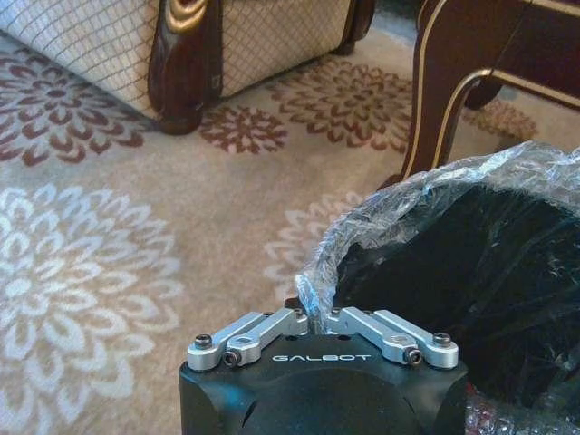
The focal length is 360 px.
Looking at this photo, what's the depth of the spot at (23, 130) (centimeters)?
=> roughly 74.6cm
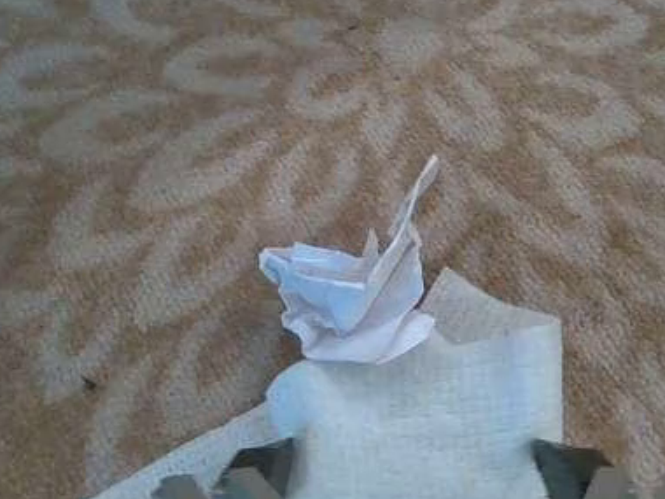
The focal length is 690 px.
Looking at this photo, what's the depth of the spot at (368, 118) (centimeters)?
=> roughly 30.8cm
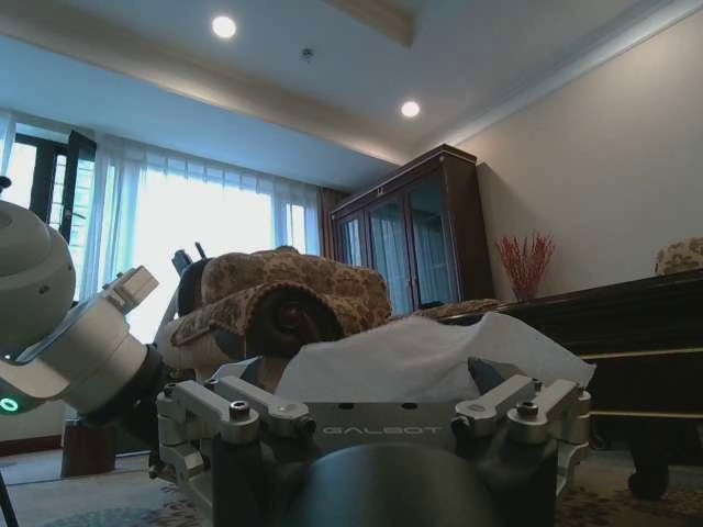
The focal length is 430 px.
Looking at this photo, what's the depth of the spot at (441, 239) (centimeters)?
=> roughly 336.2cm
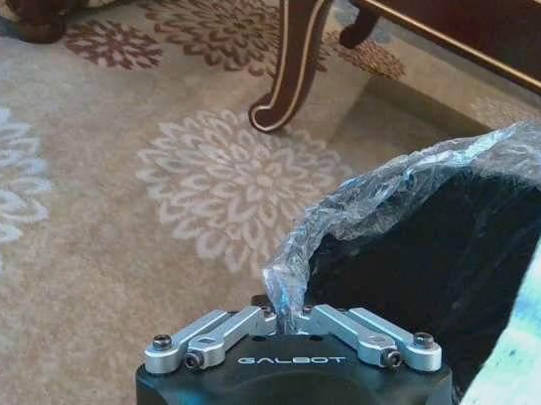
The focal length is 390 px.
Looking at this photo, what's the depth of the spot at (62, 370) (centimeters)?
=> roughly 41.3cm
